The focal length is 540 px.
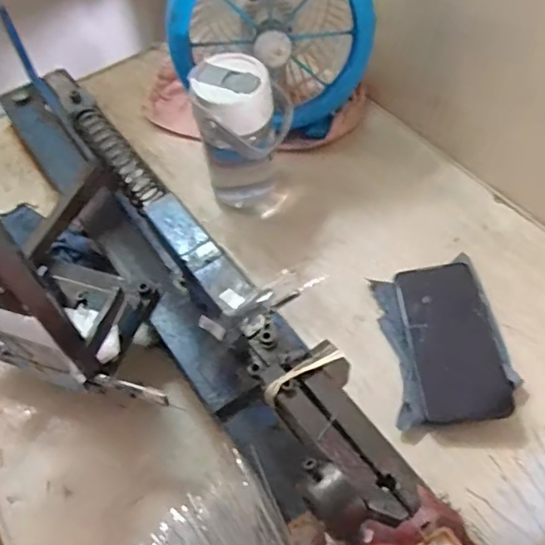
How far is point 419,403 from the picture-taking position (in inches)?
19.28

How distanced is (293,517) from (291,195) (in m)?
0.366

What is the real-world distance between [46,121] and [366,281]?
0.467 m

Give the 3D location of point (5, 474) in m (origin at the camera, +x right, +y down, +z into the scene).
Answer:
(-0.240, 0.182, 0.487)

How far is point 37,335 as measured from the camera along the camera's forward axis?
0.360 m

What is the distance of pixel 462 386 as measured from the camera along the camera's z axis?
1.612 feet

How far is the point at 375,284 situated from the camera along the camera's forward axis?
0.568 meters

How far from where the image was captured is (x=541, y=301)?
0.555 meters

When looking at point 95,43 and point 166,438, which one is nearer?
point 166,438

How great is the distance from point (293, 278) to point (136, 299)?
179mm

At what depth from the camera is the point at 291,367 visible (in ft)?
1.154

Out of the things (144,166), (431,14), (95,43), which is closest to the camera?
(144,166)

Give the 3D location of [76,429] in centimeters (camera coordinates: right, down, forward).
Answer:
(-18.3, 14.7, 50.7)

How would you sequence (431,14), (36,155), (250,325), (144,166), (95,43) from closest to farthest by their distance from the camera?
(250,325), (144,166), (431,14), (36,155), (95,43)

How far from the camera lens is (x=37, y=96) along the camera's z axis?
28.25 inches

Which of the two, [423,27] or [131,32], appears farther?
[131,32]

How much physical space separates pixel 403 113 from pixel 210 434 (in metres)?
0.461

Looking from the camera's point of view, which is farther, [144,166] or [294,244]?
[294,244]

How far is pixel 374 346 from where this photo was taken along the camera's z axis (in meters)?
0.535

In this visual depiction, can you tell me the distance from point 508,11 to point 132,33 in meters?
0.942

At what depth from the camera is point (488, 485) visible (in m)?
0.456

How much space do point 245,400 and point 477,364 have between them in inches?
8.43

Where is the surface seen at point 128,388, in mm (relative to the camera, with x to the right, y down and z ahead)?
(-118, 95, 443)
